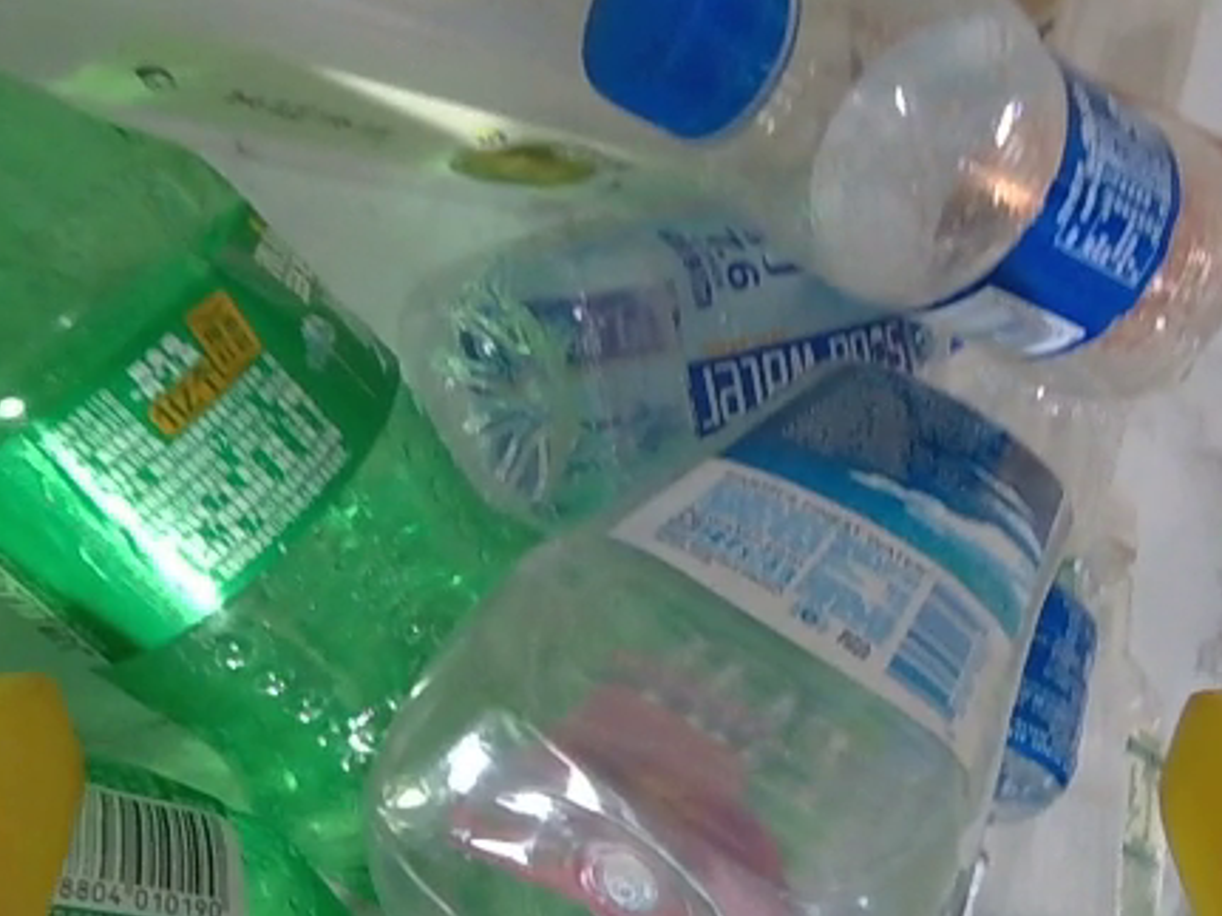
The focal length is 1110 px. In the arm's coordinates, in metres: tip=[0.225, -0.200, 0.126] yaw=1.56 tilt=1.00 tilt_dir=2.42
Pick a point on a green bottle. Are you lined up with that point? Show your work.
Green bottle: at (134, 432)
Where the gripper would land if lowered vertically: (254, 688)
Gap right in the image ≈ -0.021 m
Gap up in the image ≈ 0.030 m
Image right, in the arm's axes = (cos(yaw), sin(yaw)) = (cos(1.56), sin(1.56)) = (0.011, 1.000)
Image up, in the arm's axes = (-sin(yaw), cos(yaw)) = (-1.000, 0.011)
Move = gap right · image right + gap up · image up = -0.021 · (0.011, 1.000) + 0.030 · (-1.000, 0.011) = (-0.030, -0.021) m
Goal = tip + move = (0.225, -0.200) + (-0.030, -0.021) = (0.195, -0.221) m
Length of the move = √((-0.030)² + (-0.021)²) = 0.037 m
Lined up (within 0.02 m)? 0.037 ≥ 0.02, so no
